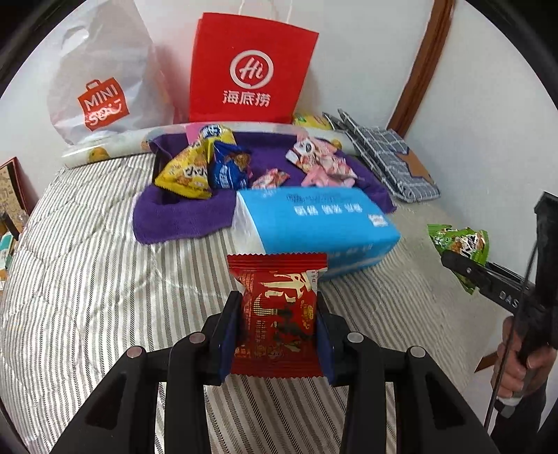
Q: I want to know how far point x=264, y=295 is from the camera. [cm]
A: It's 10.0cm away.
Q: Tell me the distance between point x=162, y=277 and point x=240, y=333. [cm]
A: I get 11.6cm.
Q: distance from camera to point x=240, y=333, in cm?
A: Depth: 9.6cm.
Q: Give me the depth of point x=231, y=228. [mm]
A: Point x=231, y=228 sits about 224mm away.
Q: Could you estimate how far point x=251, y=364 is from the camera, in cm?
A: Its depth is about 9.4cm.
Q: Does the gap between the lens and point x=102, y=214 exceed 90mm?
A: yep
